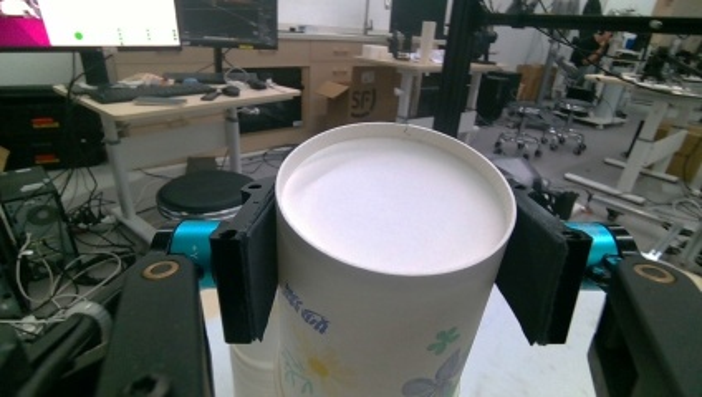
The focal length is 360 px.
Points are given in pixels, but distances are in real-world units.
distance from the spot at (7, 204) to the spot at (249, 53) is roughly 5.5 feet
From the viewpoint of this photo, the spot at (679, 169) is 8.9 feet away.
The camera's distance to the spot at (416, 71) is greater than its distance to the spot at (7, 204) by 3.3 feet.
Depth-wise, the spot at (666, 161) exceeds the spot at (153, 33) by 4.4 feet.
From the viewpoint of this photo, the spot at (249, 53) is 8.0 feet away.
